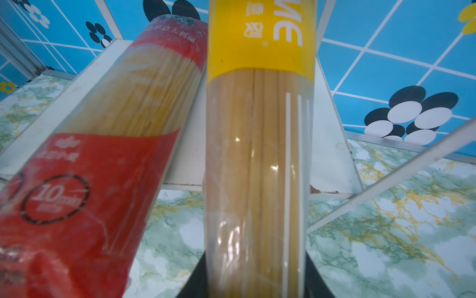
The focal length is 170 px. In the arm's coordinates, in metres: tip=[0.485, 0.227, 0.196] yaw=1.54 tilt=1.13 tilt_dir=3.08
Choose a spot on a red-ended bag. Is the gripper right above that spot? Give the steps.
Red-ended bag: at (85, 165)
Going straight down, the gripper lands at: (242, 266)
Gap right in the image ≈ -0.085 m
Gap up in the image ≈ 0.025 m
Image right, in the arm's axes = (cos(yaw), sin(yaw)) = (cos(1.54), sin(1.54)) = (0.031, 1.000)
Image up, in the arm's axes = (-sin(yaw), cos(yaw)) = (-1.000, 0.031)
Move = gap right * image right + gap up * image up = -0.085 * (0.031, 1.000) + 0.025 * (-1.000, 0.031) = (-0.028, -0.084) m
Goal = tip + move = (0.485, 0.227) + (-0.028, -0.084) = (0.457, 0.143) m
Length of the move = sqrt((-0.028)^2 + (-0.084)^2) = 0.089 m
Lined up (within 0.02 m)? 0.089 >= 0.02, so no
